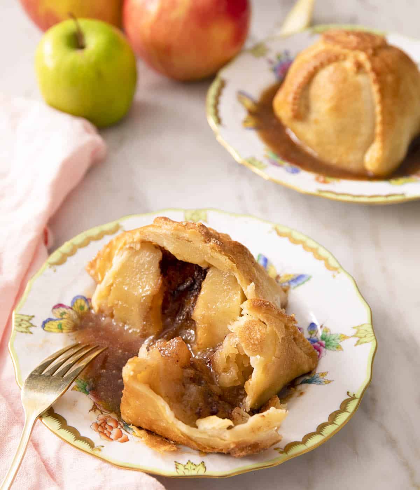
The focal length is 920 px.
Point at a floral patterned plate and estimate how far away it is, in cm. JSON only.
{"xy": [306, 300], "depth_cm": 50.8}
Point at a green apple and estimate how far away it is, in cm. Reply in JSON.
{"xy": [87, 70], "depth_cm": 64.7}
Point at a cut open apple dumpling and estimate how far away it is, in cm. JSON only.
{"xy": [200, 337], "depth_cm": 47.8}
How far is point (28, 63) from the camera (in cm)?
77.0
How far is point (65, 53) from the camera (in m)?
0.649
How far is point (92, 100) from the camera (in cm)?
66.1
